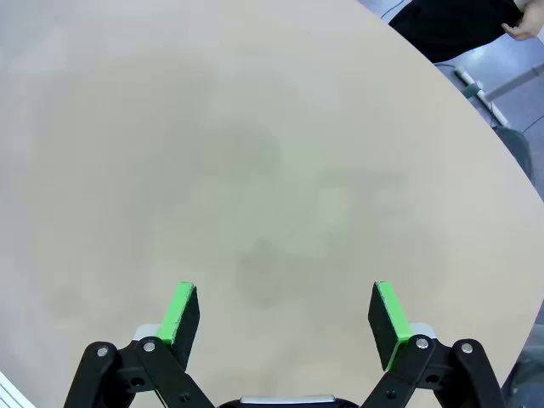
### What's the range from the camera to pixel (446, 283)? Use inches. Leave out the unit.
11.4

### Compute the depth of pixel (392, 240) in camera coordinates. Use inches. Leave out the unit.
11.2

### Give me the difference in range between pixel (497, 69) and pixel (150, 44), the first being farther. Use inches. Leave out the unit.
50.3

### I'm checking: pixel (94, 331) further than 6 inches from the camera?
yes

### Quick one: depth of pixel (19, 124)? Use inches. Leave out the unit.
9.1

